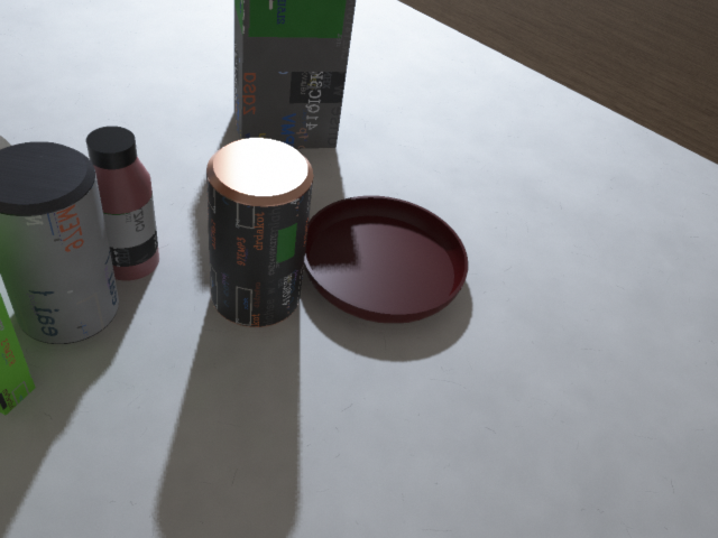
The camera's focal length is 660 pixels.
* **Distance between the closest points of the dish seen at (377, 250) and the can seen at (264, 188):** 0.6 centimeters
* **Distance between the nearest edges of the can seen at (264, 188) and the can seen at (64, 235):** 6.4 centimeters
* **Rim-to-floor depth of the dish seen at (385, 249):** 1.6 centimeters
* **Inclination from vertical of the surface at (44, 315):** 0 degrees
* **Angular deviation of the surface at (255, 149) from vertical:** 90 degrees
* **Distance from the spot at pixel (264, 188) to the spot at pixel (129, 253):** 13.7 centimeters
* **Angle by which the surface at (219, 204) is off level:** 90 degrees
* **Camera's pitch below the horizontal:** 45 degrees
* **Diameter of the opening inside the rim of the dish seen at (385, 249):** 12.8 centimeters
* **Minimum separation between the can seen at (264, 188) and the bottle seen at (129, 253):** 4.7 centimeters
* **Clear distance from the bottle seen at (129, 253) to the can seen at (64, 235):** 0.6 centimeters
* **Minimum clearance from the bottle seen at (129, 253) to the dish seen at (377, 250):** 10.7 centimeters
